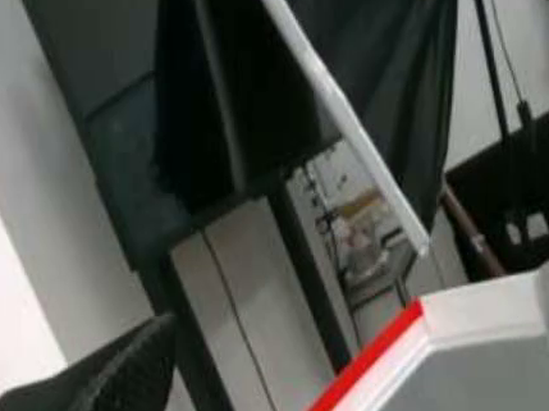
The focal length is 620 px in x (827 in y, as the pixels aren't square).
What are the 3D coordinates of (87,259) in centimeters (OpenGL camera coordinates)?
(-28.1, -6.6, -101.0)

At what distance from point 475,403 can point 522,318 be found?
2.01 inches

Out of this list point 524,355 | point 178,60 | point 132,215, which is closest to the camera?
point 524,355

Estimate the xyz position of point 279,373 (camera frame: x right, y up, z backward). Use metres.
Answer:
(0.013, -0.256, -1.252)

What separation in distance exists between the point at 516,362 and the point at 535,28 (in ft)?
7.443

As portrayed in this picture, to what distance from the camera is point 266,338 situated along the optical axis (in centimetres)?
125.0

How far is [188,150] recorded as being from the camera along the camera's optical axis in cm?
101.6

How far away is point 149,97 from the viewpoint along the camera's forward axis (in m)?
0.961

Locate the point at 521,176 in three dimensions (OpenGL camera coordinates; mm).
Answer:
(1004, 95, -2423)

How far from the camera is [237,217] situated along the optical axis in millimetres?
1299

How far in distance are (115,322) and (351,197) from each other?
141.6cm

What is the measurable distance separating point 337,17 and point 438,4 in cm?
20.6

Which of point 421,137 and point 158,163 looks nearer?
point 158,163

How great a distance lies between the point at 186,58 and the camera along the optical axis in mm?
1097

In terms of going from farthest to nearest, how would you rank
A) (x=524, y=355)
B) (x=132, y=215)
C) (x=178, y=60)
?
(x=178, y=60)
(x=132, y=215)
(x=524, y=355)

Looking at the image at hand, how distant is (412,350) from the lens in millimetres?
387

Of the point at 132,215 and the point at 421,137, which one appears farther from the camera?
the point at 421,137

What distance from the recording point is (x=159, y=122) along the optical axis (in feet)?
3.190

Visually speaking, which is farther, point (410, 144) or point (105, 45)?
point (410, 144)

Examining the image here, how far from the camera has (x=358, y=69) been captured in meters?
1.209

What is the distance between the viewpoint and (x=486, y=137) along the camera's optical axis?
244.9cm

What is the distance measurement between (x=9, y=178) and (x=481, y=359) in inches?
30.57

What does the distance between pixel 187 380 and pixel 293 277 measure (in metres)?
0.490
